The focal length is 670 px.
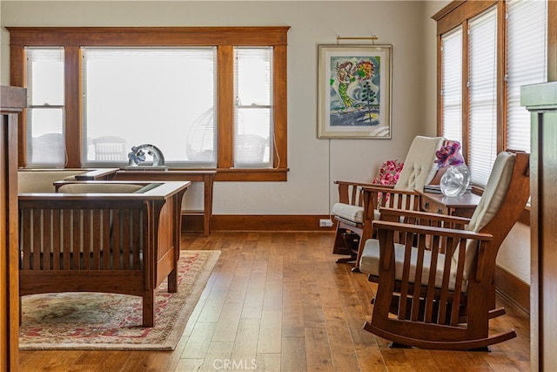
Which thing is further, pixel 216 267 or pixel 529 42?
pixel 216 267

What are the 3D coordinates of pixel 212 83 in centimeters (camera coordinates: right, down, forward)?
(-71, -111, 723)

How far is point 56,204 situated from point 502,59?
3.07 metres

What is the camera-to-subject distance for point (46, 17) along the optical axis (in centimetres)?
719

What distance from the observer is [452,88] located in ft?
19.7

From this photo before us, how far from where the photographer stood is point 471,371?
9.87 ft

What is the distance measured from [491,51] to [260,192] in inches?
124

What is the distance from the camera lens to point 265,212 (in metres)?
7.32

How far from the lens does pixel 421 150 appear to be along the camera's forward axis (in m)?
5.63

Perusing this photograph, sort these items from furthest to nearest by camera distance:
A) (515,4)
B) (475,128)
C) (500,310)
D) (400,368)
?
(475,128)
(515,4)
(500,310)
(400,368)

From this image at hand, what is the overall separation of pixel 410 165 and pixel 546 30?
2.07m

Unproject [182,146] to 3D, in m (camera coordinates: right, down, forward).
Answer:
(-1.04, -0.42, 7.29)

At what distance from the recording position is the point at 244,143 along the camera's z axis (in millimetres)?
7258

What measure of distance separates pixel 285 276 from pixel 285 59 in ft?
9.68

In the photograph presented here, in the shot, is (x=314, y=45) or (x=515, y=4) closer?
(x=515, y=4)

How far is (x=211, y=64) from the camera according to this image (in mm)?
7219

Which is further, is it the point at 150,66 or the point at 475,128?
the point at 150,66

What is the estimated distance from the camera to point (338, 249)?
591 centimetres

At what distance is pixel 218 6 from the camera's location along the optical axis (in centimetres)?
715

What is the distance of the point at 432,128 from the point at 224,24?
8.02ft

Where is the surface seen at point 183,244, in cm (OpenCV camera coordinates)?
(-92, 56, 651)

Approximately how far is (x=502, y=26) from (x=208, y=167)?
3630mm

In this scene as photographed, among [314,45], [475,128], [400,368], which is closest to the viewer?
[400,368]
